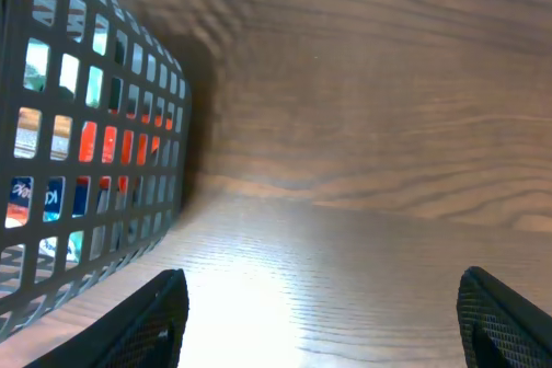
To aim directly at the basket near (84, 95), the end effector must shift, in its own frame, up.
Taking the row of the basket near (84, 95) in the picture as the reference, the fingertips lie below it.
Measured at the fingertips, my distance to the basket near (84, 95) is 20.7 cm.
